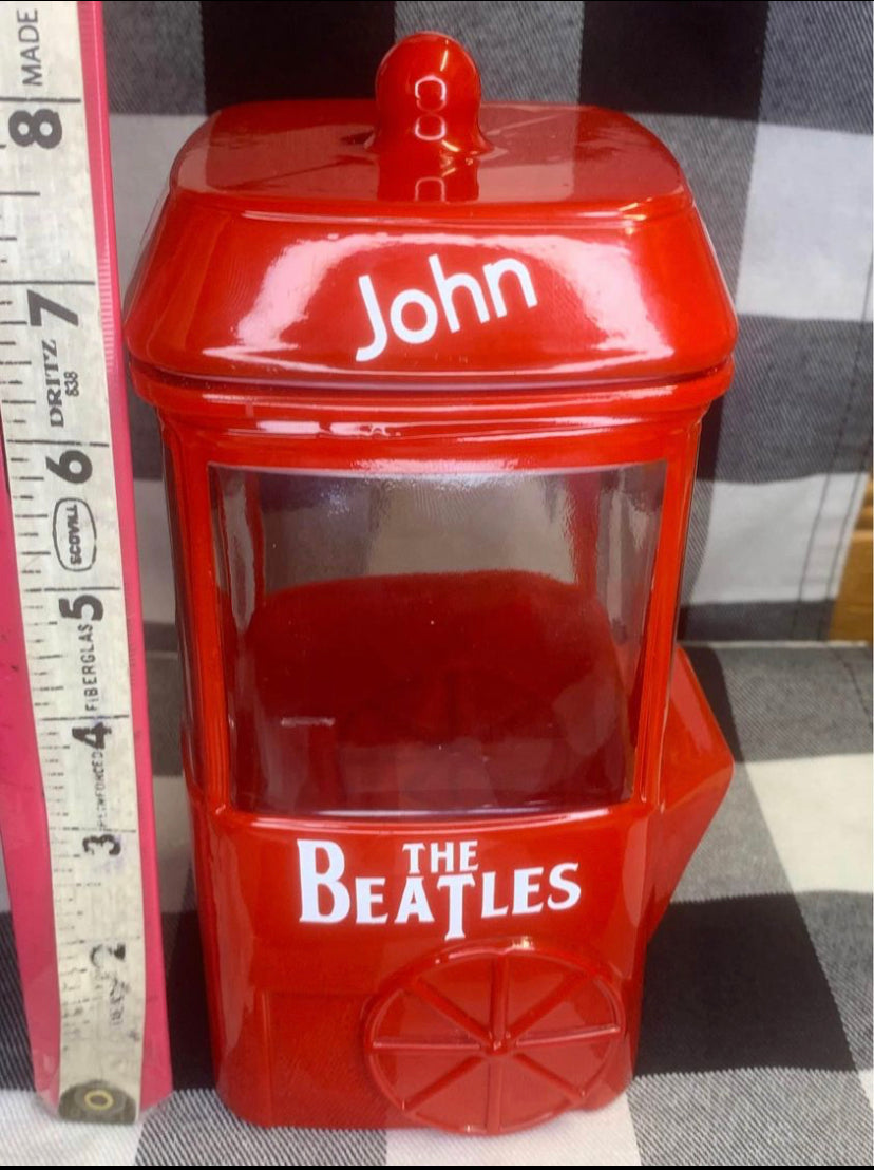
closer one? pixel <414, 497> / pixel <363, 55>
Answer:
pixel <414, 497>
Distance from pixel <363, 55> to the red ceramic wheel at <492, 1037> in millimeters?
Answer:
228
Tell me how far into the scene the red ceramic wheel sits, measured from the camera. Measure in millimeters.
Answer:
360
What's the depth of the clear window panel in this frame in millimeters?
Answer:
387
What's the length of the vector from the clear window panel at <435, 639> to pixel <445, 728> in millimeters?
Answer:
25
